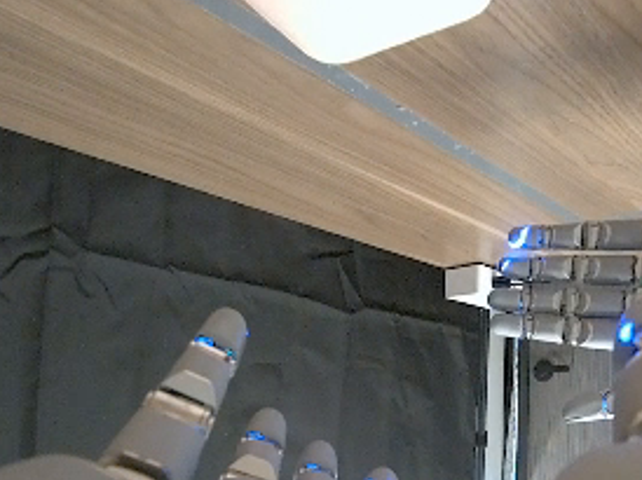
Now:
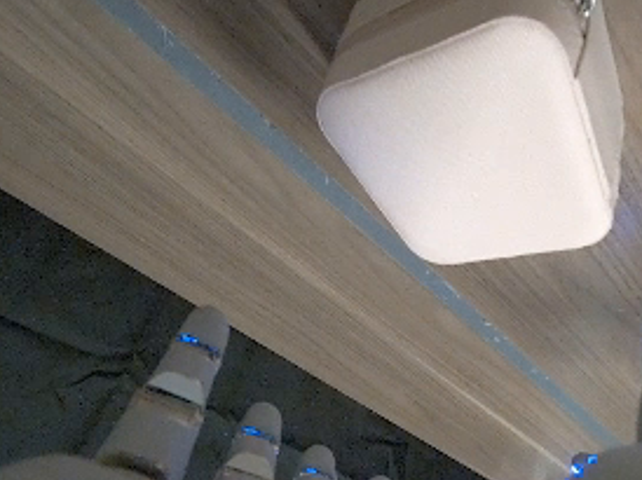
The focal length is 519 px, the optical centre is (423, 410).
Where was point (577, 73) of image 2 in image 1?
out of view
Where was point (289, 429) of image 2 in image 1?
[234, 265]
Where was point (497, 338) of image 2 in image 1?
[415, 121]
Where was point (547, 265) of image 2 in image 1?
[446, 33]
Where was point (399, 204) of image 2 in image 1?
[283, 11]
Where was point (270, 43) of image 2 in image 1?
out of view
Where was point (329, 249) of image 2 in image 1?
[220, 63]
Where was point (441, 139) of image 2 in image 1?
out of view
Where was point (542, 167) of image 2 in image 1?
out of view
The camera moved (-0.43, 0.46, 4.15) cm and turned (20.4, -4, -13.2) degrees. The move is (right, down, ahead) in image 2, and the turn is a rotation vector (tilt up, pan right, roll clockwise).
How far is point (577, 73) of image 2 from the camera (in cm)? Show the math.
In image 1: out of view, so can't triangulate
Depth by eye: about 15.7 cm
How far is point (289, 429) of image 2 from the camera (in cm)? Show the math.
In image 1: (234, 265)
Lens distortion: small, but non-square pixels can throw off triangulation
Depth by eye: about 65.5 cm
